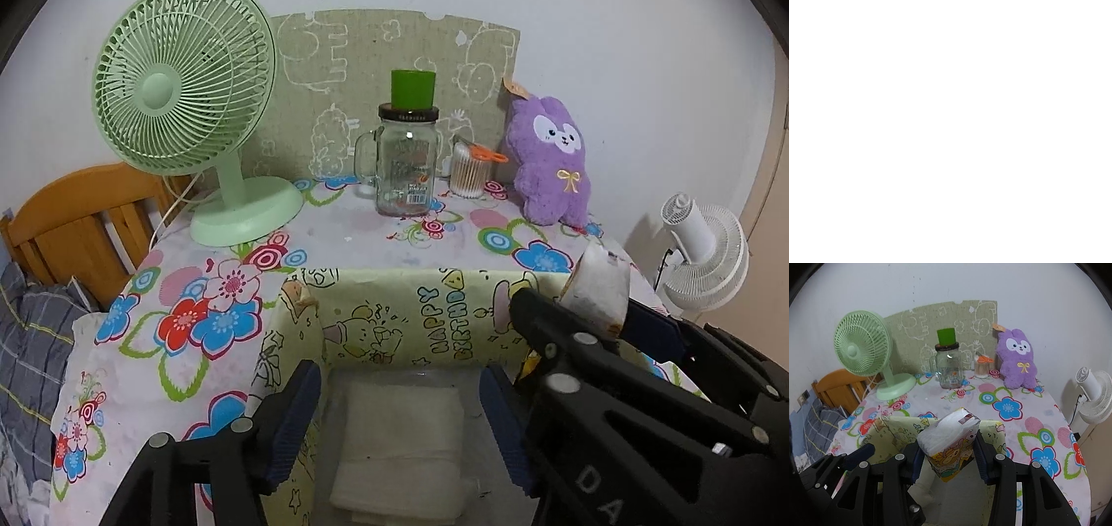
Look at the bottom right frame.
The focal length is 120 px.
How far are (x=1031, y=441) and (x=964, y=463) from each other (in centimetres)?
18.2

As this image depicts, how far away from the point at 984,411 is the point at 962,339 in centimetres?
29.0

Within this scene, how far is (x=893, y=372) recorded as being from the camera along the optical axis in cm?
54.5

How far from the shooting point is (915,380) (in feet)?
1.54

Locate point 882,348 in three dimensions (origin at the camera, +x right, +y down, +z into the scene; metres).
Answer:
(-0.177, -0.141, 0.275)

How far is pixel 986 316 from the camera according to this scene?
35.7 centimetres

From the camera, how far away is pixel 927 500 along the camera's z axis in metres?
0.14

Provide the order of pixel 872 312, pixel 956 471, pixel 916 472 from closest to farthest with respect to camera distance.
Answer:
pixel 916 472, pixel 956 471, pixel 872 312

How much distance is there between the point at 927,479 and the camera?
6.46 inches

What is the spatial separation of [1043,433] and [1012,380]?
188mm

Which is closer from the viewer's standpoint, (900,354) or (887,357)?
(887,357)

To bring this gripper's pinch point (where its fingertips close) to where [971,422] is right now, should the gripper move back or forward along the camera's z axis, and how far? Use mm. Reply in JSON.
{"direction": "back", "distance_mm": 33}

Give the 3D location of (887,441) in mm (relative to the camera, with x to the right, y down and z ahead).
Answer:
(-109, 71, 194)

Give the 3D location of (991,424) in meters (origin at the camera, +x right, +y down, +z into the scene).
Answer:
(0.055, 0.030, 0.153)

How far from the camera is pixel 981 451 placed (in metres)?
0.09

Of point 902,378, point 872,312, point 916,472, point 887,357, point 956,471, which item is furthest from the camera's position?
point 902,378

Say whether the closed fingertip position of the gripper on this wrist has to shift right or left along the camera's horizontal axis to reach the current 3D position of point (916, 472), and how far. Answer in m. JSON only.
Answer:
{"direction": "left", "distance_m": 0.023}

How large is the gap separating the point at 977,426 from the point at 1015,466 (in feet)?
0.15

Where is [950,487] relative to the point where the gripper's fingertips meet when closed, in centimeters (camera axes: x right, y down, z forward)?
(0.1, 10.3, 3.8)

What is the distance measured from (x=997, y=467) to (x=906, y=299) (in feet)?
1.78

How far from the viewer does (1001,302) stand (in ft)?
1.02

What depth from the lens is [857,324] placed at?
204 millimetres

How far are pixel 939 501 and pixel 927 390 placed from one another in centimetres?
33.8

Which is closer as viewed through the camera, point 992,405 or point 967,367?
point 992,405

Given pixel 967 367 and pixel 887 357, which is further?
pixel 967 367

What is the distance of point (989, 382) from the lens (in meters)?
0.41

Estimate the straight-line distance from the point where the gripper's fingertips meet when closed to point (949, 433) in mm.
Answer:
41
